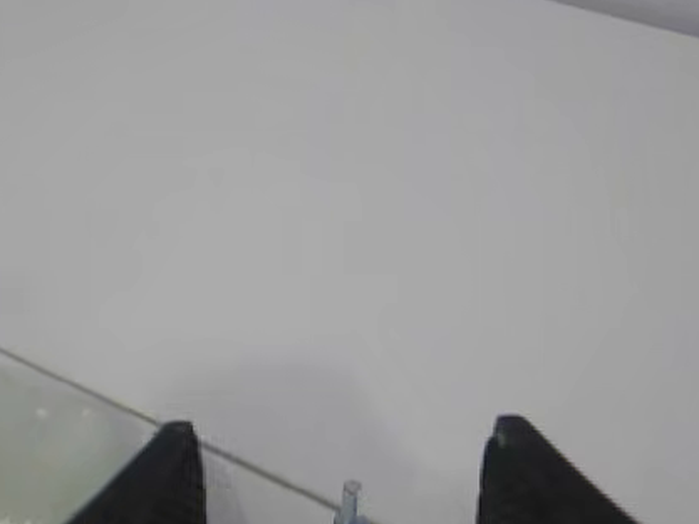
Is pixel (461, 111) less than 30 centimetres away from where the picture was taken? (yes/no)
no
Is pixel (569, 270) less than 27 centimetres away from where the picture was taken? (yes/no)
no
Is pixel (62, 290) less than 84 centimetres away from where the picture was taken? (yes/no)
yes
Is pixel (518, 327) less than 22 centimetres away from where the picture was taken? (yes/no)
no
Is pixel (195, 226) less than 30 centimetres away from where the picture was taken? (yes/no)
no
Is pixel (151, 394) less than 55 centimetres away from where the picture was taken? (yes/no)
yes
